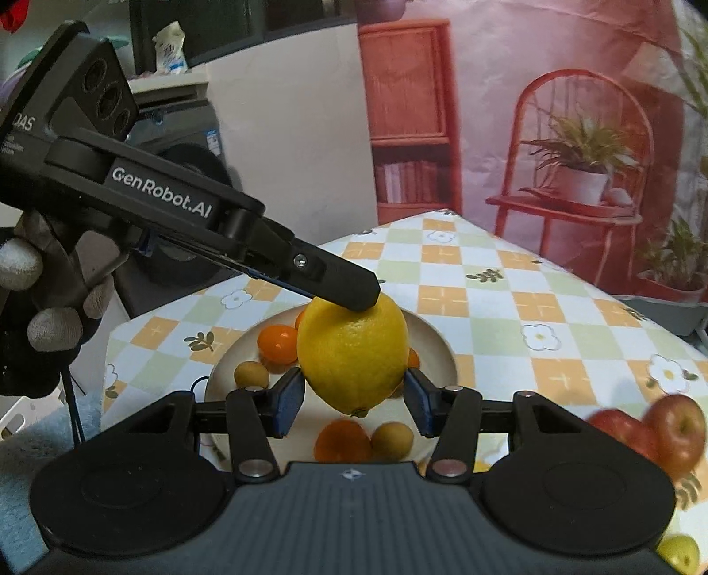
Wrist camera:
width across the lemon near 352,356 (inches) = 1.8
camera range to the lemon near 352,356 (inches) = 4.9
